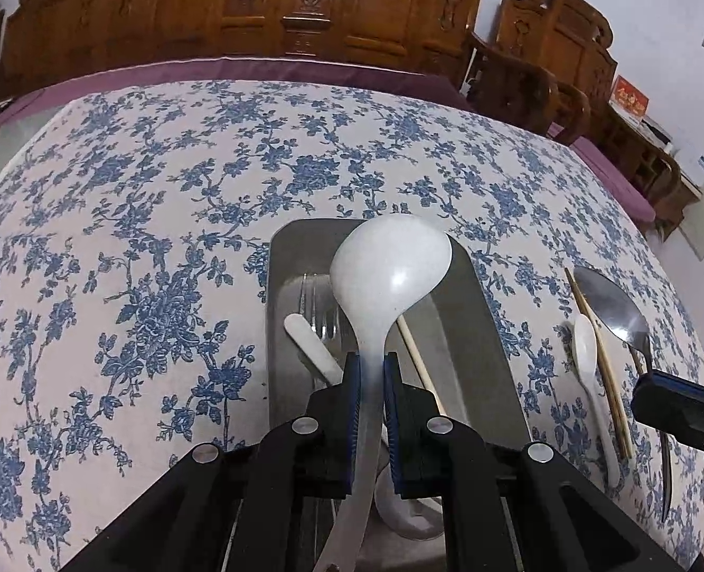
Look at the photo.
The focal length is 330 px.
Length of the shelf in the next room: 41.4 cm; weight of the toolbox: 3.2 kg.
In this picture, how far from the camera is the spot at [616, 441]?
18.5 centimeters
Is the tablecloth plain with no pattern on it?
No, the tablecloth has a blue floral pattern.
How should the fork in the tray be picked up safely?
By its handle, avoiding the tines
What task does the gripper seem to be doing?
Sorting utensils with a tray
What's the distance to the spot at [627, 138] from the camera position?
92.8 centimeters
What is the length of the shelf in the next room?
41.4 cm
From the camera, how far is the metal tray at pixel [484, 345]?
17.5 centimeters
